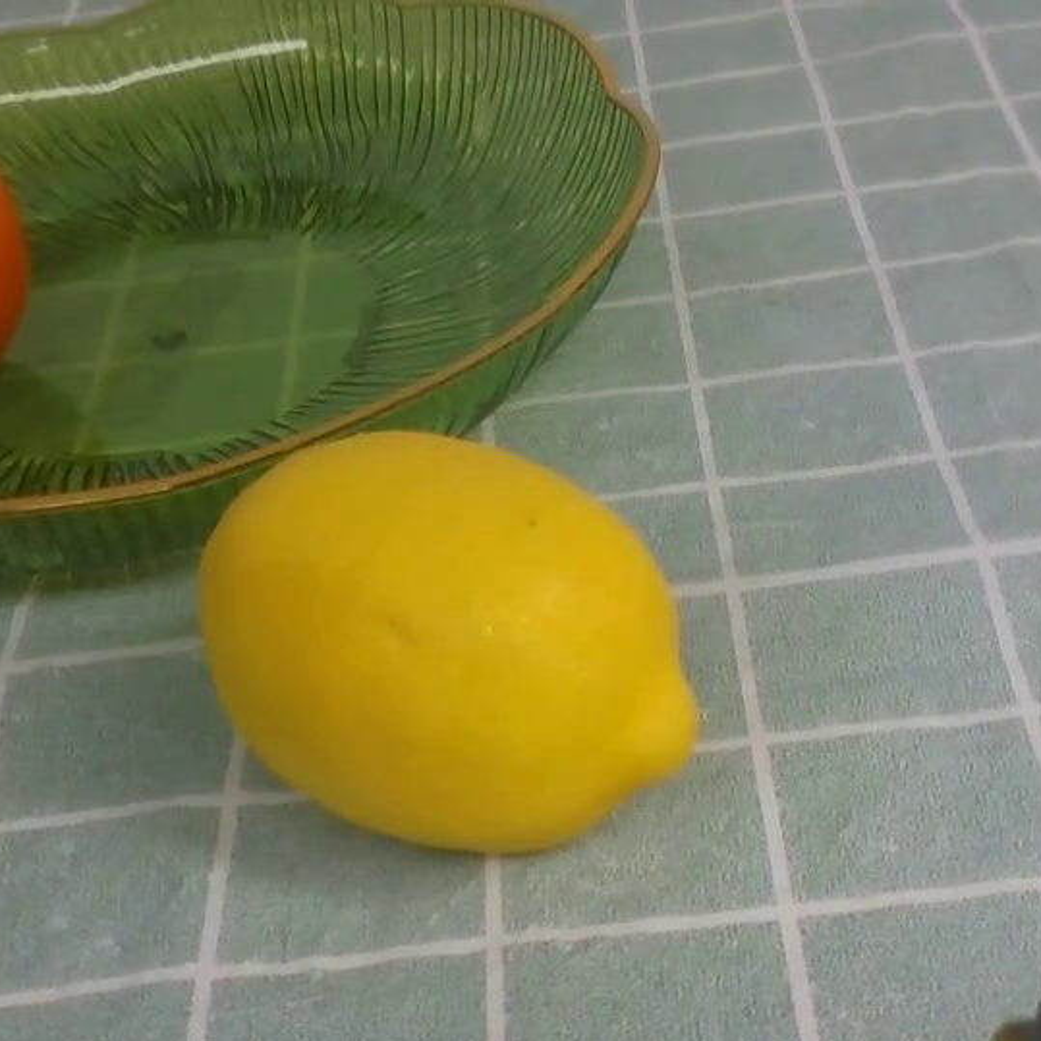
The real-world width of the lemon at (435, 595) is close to 0.076 m.
